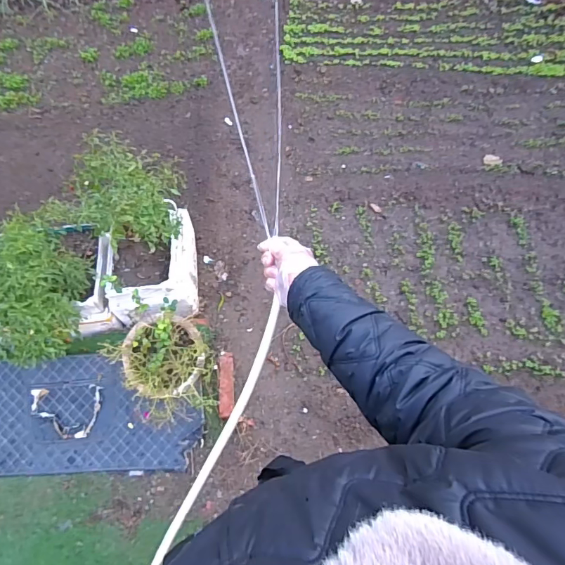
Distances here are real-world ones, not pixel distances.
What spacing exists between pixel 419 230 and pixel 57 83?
6.479ft

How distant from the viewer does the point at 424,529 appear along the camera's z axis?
21.0 centimetres

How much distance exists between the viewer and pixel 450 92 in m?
2.212

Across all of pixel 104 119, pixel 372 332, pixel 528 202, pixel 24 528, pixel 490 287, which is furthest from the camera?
pixel 104 119

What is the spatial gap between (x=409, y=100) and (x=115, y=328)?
1.759m

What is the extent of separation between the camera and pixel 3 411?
142.0 centimetres

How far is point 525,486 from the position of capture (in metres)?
0.234

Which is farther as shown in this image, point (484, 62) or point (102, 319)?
point (484, 62)

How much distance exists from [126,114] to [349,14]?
1401mm

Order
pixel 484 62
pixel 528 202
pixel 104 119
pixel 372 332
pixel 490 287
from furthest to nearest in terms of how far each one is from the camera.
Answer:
pixel 484 62
pixel 104 119
pixel 528 202
pixel 490 287
pixel 372 332

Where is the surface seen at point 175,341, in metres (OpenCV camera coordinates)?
(-0.341, 0.181, 1.324)

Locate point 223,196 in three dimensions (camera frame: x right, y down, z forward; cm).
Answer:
(-27.1, -38.8, 190.3)

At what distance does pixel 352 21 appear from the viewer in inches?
96.96

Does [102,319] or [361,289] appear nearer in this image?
[102,319]

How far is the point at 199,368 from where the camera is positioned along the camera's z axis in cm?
132.4

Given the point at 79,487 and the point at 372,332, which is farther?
the point at 79,487

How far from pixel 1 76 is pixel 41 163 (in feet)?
2.401

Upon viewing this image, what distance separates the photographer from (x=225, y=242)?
182.8 centimetres

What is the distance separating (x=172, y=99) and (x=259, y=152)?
573 mm

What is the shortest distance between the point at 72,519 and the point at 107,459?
19.7cm

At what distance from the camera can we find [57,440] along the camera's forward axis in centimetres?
141.7

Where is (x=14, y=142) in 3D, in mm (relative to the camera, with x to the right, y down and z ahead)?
(-1323, -692, 1996)

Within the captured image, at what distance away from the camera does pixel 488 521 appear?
0.230 metres
